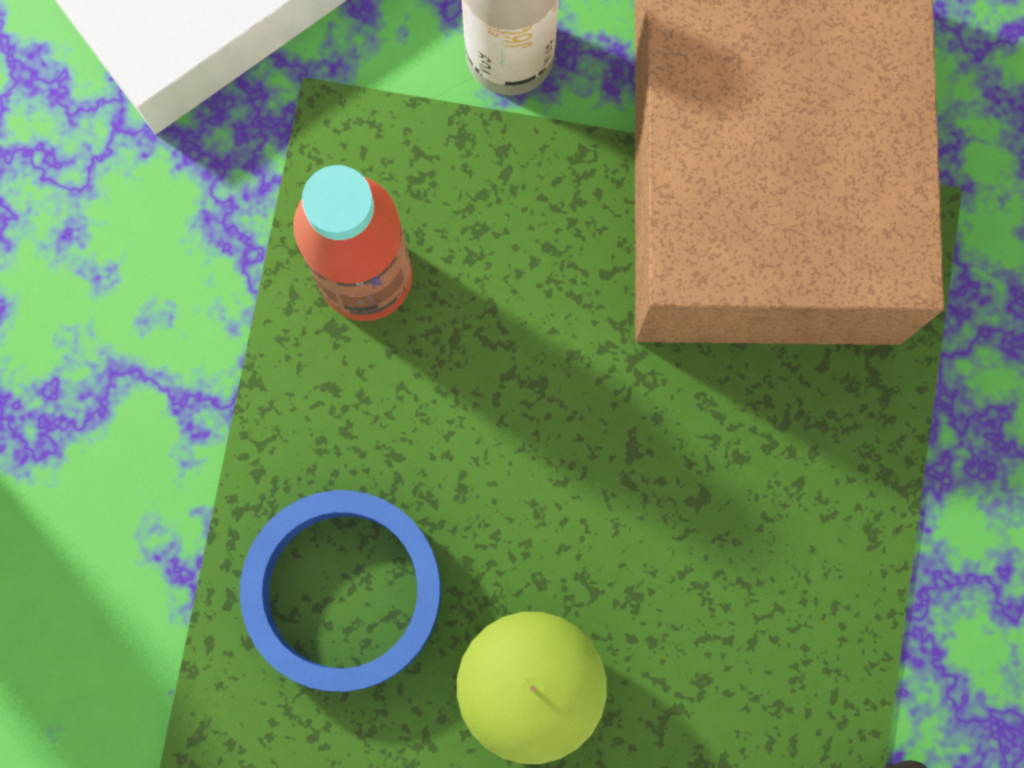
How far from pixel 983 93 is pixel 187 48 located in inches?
16.42

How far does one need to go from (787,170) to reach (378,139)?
0.222 meters

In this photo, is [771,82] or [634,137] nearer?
[771,82]

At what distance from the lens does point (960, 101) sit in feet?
2.799

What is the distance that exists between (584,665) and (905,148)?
286mm

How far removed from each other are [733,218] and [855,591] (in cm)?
20.2

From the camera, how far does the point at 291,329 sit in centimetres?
82.9

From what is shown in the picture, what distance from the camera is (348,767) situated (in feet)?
2.599

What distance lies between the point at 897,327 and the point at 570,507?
18.5cm

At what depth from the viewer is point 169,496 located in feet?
2.680

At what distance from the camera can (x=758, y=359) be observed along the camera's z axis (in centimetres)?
82.7

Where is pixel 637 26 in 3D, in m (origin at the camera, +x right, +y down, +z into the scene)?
(0.065, -0.186, 0.837)

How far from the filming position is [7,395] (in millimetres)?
825

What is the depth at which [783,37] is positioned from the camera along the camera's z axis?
76.6 centimetres

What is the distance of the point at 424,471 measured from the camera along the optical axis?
2.681ft

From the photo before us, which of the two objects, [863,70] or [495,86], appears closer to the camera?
[863,70]

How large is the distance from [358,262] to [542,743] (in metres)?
0.236

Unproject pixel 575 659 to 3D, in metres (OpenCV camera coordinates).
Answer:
(0.029, 0.127, 0.743)

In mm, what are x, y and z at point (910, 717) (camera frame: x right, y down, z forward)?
(198, 166, 799)

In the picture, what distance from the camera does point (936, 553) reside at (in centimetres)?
81.3
